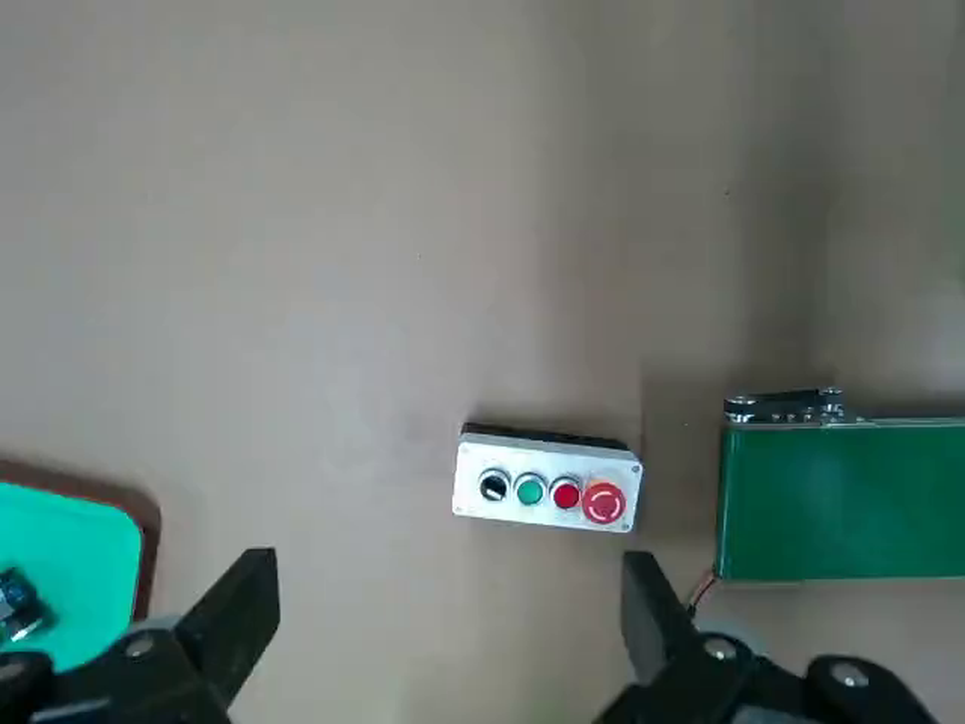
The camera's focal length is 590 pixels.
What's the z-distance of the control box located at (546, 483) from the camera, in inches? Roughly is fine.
21
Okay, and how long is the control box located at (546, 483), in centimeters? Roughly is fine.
17
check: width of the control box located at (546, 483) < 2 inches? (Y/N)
N
